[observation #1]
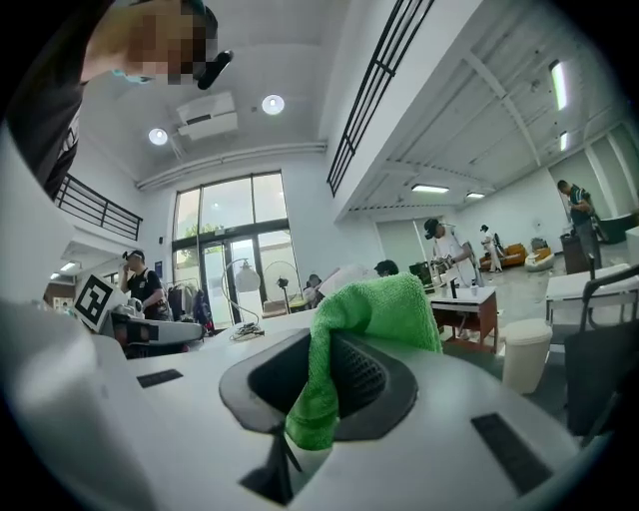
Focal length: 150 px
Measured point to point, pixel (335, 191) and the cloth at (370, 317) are 4.1 m apart.
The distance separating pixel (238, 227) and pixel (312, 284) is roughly 2.6 m.
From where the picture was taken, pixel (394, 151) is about 2.0 m away.
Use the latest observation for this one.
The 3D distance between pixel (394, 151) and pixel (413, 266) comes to 3.1 m.
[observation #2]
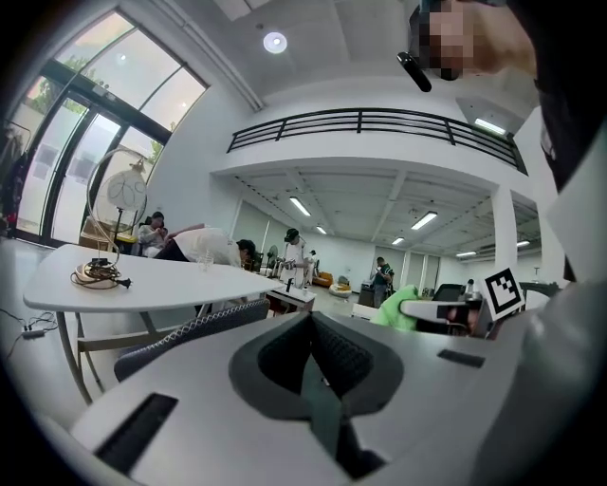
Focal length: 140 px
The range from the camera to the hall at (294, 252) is 2.2 m.
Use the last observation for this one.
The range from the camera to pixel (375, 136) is 1.6 m.
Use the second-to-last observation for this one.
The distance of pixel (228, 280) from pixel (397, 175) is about 4.6 m.
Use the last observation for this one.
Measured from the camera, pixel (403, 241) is 5.5 m away.
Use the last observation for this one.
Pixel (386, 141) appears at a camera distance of 1.6 m.
